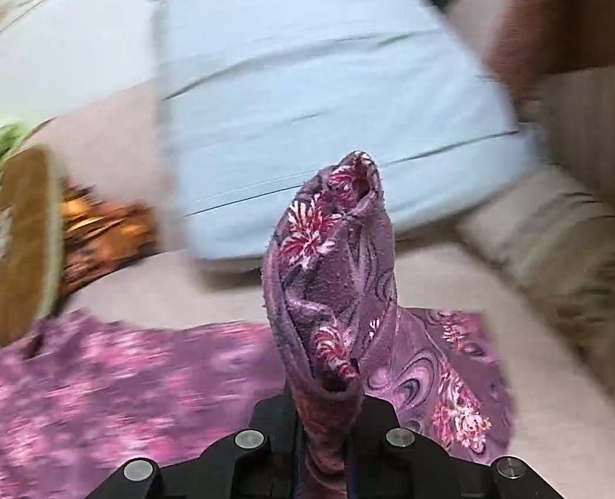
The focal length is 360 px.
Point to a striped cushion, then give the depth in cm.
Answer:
[606,258], 24.1 cm

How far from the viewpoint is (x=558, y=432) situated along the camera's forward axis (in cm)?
17.4

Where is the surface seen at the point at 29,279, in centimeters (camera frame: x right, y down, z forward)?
(-35.0, 3.1, 35.9)

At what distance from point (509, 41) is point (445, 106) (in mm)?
171

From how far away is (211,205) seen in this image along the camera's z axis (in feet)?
0.998

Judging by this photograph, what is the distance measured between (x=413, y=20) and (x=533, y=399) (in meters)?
0.413

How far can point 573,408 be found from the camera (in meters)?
0.182

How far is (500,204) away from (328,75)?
0.219 metres

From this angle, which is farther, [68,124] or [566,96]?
[68,124]

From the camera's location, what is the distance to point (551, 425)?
0.179 m

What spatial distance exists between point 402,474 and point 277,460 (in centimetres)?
2.8

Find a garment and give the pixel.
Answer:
[74, 400]

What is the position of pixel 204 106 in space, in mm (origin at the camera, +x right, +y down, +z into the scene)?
(-99, -137, 319)

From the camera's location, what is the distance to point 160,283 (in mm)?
407

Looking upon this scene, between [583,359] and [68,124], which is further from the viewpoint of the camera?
[68,124]

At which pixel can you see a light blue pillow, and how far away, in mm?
(311, 93), 327 mm

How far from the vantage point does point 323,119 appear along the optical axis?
1.062 feet

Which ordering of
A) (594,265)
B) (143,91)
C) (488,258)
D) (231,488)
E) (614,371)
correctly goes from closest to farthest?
1. (231,488)
2. (614,371)
3. (594,265)
4. (488,258)
5. (143,91)

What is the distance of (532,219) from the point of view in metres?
0.308

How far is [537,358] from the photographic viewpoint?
0.731 ft
